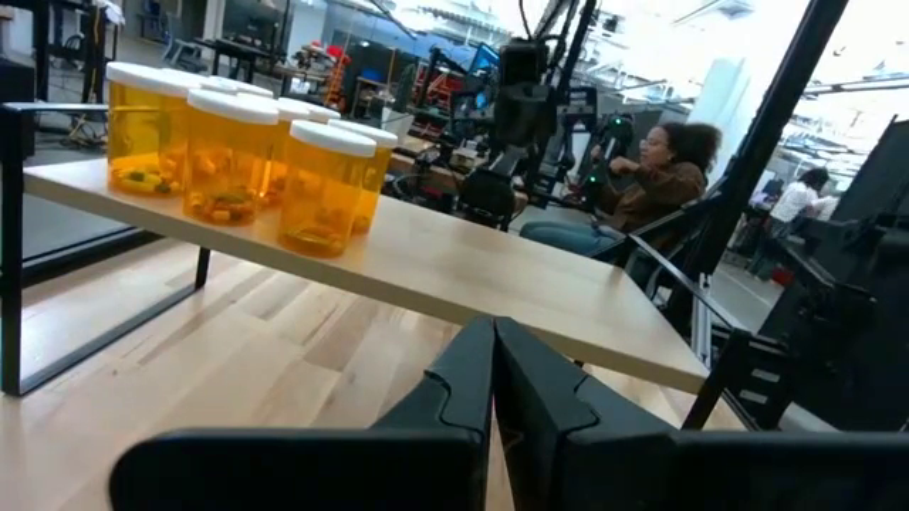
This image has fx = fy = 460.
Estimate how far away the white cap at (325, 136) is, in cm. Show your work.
Actual size ≈ 4.3 cm
Edge pixels: (292, 128), (374, 149)
Apparent size = √((374 − 292)² + (149 − 128)²) = 85 px
Depth = focal length × actual size ÷ apparent size = 460 × 4.3 ÷ 85 = 23.3 cm
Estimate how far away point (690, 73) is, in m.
3.88
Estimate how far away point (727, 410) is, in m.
0.54
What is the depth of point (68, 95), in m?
3.99
